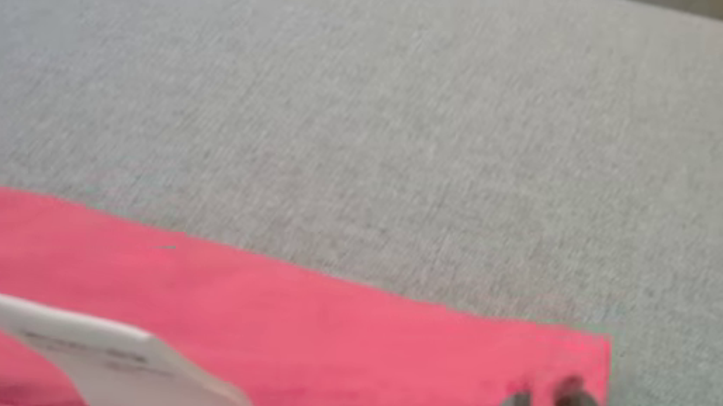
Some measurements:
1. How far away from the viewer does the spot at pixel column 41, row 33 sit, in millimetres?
306mm
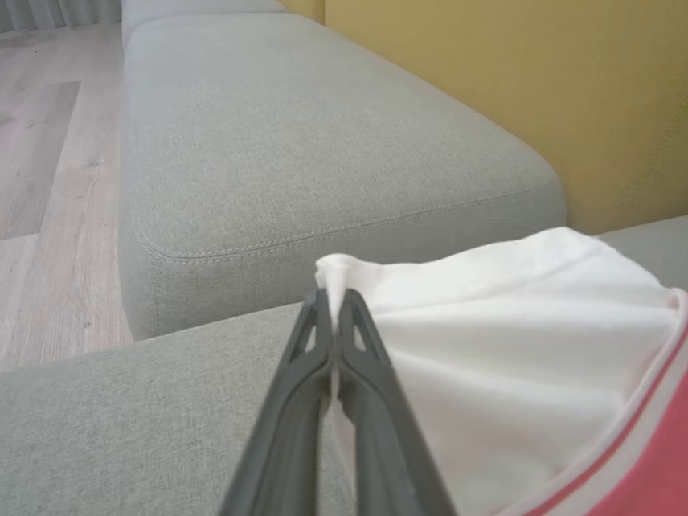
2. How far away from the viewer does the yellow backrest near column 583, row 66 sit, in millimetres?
518mm
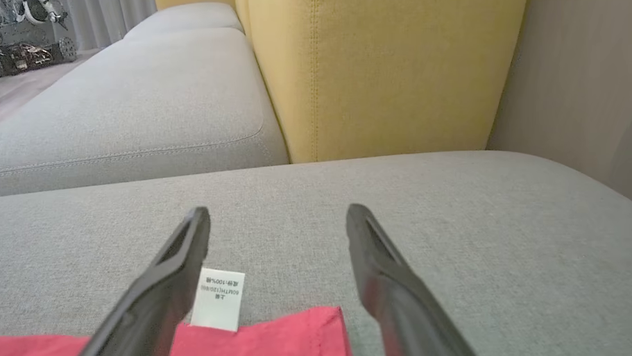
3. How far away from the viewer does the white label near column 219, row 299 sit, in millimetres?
184mm
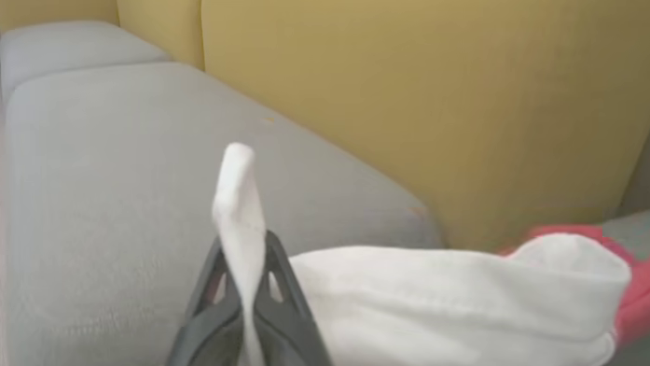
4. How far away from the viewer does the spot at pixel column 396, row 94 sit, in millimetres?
748mm
